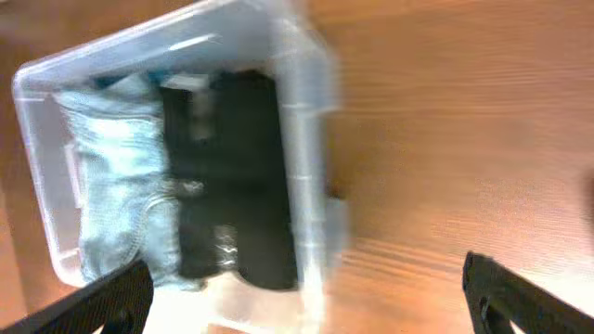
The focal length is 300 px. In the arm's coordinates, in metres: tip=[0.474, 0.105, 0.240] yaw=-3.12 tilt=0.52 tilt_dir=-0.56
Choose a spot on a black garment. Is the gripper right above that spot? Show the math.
Black garment: at (234, 161)
Where the gripper would land: (398, 167)
Offset right in the image ≈ -0.115 m
Offset up in the image ≈ 0.013 m
Image right, in the arm's axes = (cos(yaw), sin(yaw)) = (cos(-3.12), sin(-3.12)) = (-1.000, -0.022)
Image up, in the arm's axes = (-sin(yaw), cos(yaw)) = (0.022, -1.000)
Move = offset right × image right + offset up × image up = -0.115 × (-1.000, -0.022) + 0.013 × (0.022, -1.000) = (0.115, -0.010) m
Target = tip + move = (0.474, 0.105) + (0.115, -0.010) = (0.589, 0.095) m
Distance to move = √(0.115² + (-0.010)²) = 0.115 m
Lined up (within 0.02 m)? 0.115 ≥ 0.02, so no
